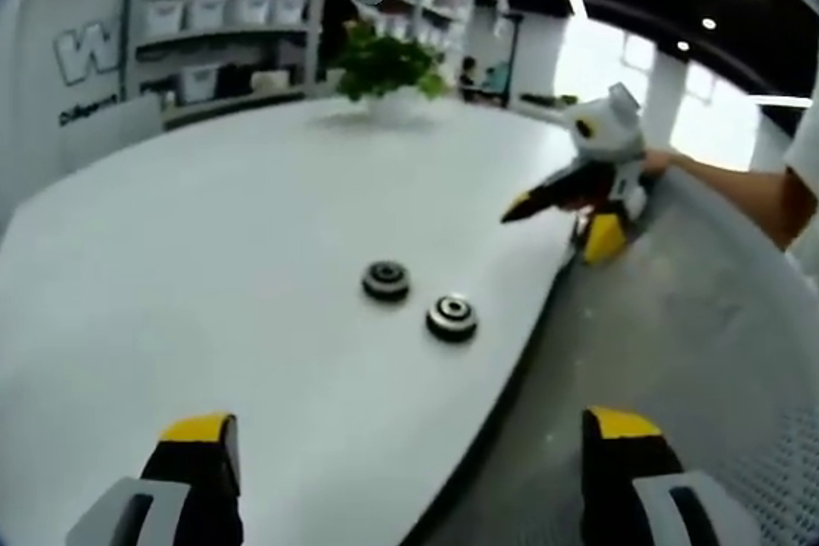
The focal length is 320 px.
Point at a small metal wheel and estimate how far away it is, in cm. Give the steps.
Location: (450, 319)
Endpoints: (435, 336), (469, 302)
Apparent size = √((469 − 435)² + (336 − 302)²) = 48 px
True size ≈ 4.0 cm
Depth = focal length × true size / apparent size = 320 × 4.0 / 48 = 26.7 cm
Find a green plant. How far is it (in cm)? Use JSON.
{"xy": [382, 64], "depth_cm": 72.4}
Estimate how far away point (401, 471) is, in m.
0.17
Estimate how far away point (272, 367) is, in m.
0.21
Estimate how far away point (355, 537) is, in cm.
12.8
